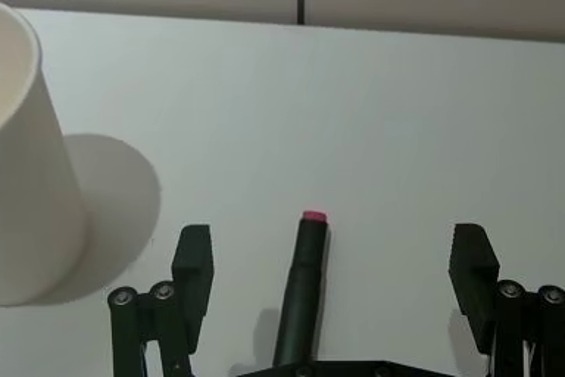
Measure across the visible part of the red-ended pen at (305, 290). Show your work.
True span: about 1.7 cm
Endpoints: (285, 287), (325, 293)
Span in the image = sqrt((325 - 285)^2 + (293 - 287)^2) = 40 px
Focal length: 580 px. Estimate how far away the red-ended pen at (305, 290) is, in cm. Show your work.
Depth = focal length * true span / span in the image = 580 * 1.7 / 40 = 24.6 cm
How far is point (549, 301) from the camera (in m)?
0.141
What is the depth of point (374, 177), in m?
0.295
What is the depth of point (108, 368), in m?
0.235
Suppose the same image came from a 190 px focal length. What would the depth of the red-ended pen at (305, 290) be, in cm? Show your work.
Depth = focal length * true span / span in the image = 190 * 1.7 / 40 = 8.1 cm
